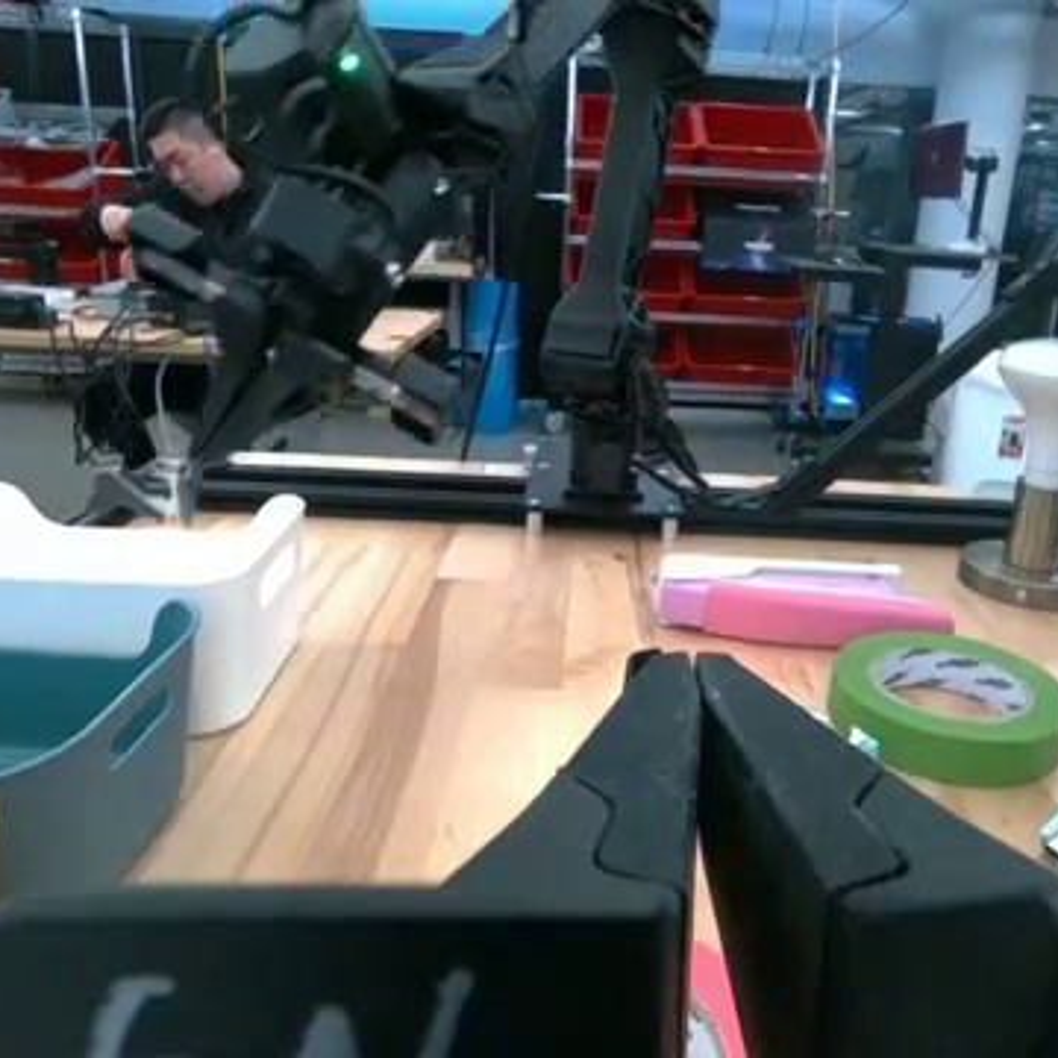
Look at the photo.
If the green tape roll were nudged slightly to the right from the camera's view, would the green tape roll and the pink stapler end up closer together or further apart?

further apart

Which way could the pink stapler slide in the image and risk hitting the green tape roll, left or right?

right

